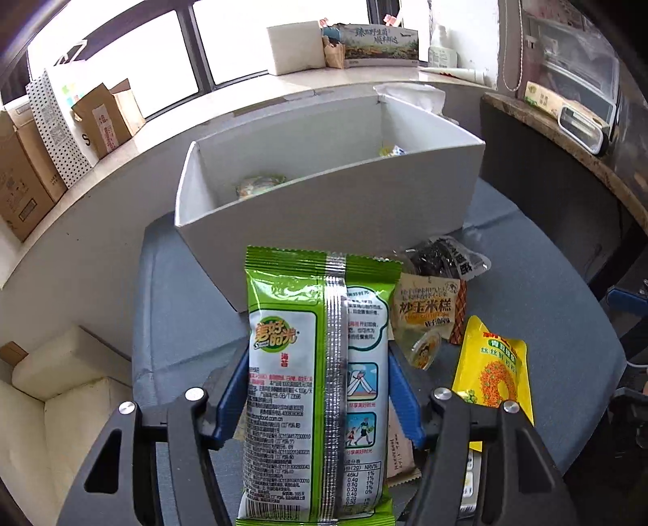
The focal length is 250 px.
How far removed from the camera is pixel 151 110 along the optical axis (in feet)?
1.907

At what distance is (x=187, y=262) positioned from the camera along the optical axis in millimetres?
300

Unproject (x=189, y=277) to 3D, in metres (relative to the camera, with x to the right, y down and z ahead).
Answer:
(-0.164, -0.003, 0.282)

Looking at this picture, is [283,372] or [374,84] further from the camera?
[374,84]

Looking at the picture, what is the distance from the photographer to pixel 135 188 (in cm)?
32.2

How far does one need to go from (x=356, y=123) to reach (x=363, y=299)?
328 millimetres

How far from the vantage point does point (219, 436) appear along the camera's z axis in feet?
0.202

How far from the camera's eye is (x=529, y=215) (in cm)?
71.3

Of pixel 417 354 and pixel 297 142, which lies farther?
pixel 297 142

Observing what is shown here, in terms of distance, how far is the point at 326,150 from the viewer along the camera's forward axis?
342 millimetres

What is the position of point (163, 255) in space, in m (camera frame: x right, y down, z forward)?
(-0.235, -0.037, 0.318)

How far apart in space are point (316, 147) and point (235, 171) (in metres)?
0.124

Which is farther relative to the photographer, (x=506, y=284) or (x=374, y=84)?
(x=374, y=84)

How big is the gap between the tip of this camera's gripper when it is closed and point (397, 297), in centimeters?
10.0

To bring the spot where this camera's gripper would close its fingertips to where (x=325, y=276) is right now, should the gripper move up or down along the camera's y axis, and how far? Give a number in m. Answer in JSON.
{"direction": "up", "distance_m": 0.036}

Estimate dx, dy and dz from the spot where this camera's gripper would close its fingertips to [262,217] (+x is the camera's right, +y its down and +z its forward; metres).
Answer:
(-0.040, -0.079, 0.036)

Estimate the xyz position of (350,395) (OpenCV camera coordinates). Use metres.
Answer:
(0.012, 0.046, 0.091)

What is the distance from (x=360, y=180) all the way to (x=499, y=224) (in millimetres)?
238

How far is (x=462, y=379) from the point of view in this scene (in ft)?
0.510

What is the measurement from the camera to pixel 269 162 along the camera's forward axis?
32.7cm

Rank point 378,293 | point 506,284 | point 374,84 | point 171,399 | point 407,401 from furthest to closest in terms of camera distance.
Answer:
point 374,84
point 506,284
point 171,399
point 378,293
point 407,401

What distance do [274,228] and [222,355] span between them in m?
0.132

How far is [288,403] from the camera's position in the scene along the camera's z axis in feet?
0.288

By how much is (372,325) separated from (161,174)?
1.378 ft

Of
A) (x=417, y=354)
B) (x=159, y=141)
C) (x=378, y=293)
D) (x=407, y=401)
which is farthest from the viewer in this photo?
(x=159, y=141)

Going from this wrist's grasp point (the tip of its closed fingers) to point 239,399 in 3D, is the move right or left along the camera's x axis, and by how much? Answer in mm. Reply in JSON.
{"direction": "left", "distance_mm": 31}

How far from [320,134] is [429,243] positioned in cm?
22.0
